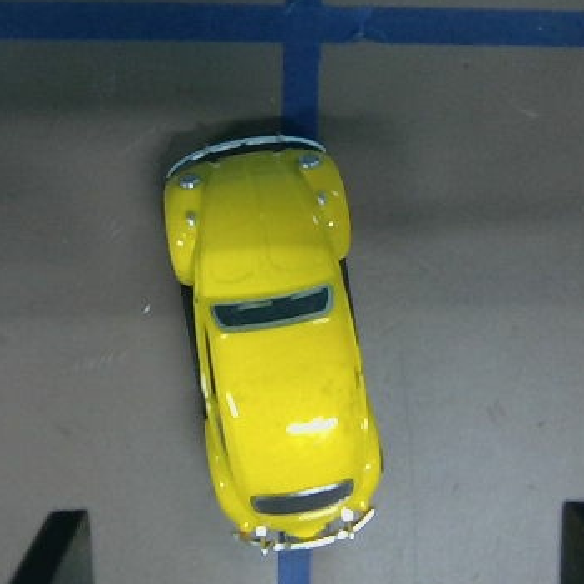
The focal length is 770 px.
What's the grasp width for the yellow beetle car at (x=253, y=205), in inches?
1.7
